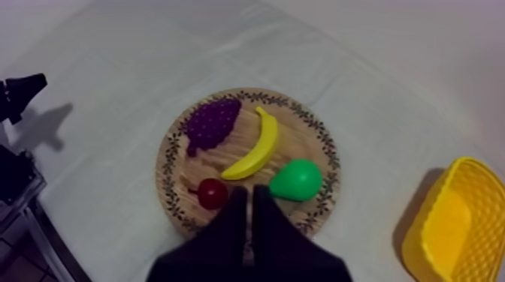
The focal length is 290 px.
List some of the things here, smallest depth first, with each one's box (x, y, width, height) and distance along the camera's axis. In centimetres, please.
1. red toy cherry: [198, 178, 30, 32]; 42.2 cm
2. green toy pear: [269, 159, 53, 43]; 42.4 cm
3. yellow plastic basket: [402, 157, 103, 125]; 44.7 cm
4. purple toy grapes: [186, 98, 55, 59]; 46.3 cm
5. yellow toy banana: [221, 106, 58, 74]; 46.6 cm
6. round wooden plate: [156, 88, 184, 150]; 51.1 cm

